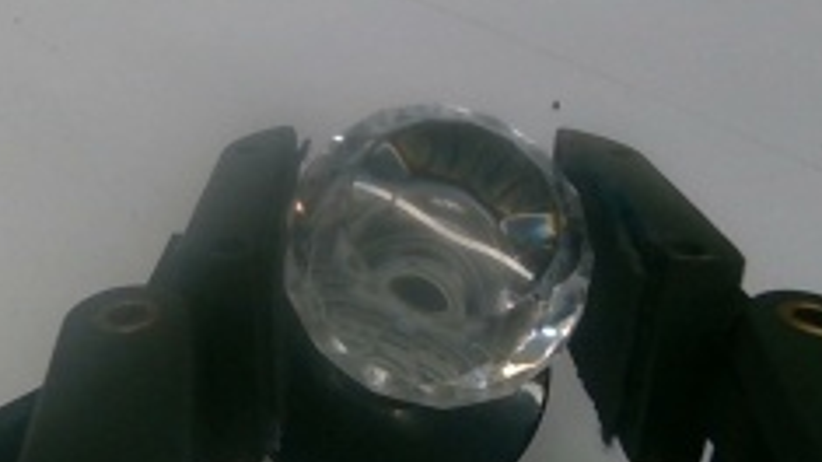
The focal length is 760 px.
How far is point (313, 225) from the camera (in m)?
0.090
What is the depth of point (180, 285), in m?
0.077
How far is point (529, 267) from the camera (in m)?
0.086
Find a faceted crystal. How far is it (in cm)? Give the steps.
Pixel: (438, 250)
Opposite edges: (292, 232), (586, 281)
Size in pixels = √((586 − 292)² + (281 − 232)²) = 298 px
Real size ≈ 3.4 cm
Depth = focal length × real size / size in pixels = 760 × 3.4 / 298 = 8.7 cm
